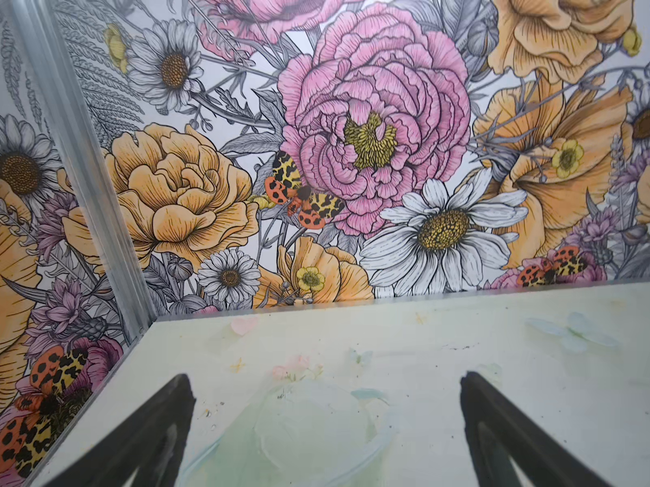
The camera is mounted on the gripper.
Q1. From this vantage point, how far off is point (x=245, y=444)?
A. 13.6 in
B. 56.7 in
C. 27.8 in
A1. A

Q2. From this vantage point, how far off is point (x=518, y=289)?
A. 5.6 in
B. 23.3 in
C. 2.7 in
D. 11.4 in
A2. B

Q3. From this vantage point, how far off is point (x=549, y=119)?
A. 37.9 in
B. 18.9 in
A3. B

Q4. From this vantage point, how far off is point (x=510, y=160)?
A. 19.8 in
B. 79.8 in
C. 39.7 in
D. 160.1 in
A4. A

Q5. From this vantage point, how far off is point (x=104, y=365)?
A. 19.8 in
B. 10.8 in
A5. A

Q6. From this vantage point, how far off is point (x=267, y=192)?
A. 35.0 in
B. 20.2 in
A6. B

